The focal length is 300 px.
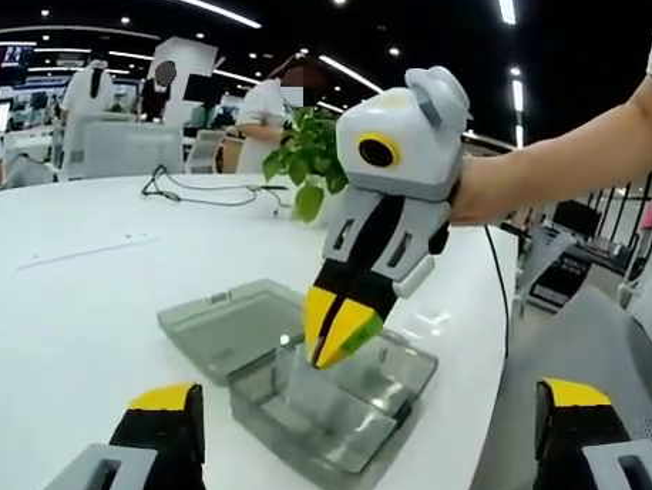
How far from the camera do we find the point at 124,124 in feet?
2.920

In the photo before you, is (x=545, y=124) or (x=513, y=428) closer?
(x=513, y=428)

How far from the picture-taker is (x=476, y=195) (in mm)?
204

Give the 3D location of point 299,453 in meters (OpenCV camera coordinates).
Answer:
(-0.022, 0.134, 0.161)

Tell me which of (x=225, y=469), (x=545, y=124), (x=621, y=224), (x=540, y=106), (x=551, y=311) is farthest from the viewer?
(x=545, y=124)

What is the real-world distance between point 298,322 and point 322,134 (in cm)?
53.9

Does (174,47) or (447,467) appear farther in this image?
(174,47)

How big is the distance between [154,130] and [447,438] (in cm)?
131.5

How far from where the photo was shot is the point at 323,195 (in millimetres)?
717

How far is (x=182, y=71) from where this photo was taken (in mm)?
4197

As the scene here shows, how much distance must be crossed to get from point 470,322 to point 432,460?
11.58 inches

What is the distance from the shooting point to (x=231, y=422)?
204 mm

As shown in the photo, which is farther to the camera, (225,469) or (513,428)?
(513,428)

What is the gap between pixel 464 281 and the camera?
24.37 inches

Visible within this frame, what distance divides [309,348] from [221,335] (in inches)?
5.14

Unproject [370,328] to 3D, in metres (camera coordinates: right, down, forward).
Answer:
(0.026, 0.050, 0.174)

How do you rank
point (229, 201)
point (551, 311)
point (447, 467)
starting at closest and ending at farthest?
point (447, 467), point (229, 201), point (551, 311)

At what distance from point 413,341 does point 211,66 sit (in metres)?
5.835

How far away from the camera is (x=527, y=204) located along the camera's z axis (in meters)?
0.226

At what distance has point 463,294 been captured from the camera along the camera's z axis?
1.811ft

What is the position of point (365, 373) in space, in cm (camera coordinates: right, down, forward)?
(3.8, 13.4, 29.0)

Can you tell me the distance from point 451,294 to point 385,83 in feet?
17.292

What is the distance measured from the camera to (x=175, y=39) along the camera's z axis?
3875 millimetres
